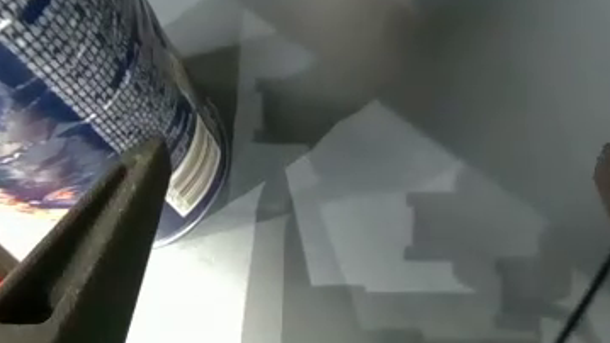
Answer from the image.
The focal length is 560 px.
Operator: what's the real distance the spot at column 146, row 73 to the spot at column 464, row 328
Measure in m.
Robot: 0.139 m.
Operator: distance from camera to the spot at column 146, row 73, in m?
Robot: 0.140 m.
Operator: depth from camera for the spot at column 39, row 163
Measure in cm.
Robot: 13.2 cm.
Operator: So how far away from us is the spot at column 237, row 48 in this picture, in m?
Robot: 0.238 m.
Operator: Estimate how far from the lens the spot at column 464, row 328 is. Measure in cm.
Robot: 19.9 cm.
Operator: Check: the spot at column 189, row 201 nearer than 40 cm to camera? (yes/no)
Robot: Yes.
